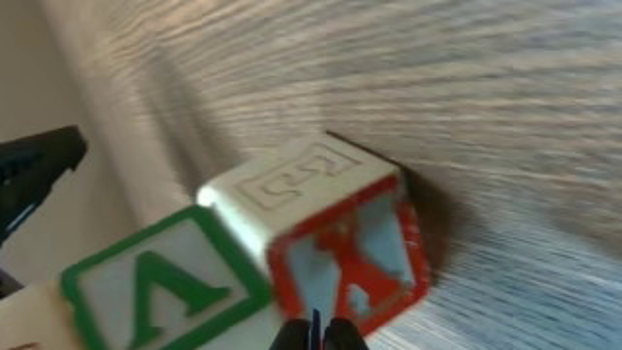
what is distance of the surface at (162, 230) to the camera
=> 12.0 cm.
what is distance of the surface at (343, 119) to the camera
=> 12.7 cm.
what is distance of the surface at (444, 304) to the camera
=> 12.6 cm.
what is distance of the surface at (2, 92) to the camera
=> 63.6 cm.
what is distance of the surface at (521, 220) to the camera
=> 9.1 cm.
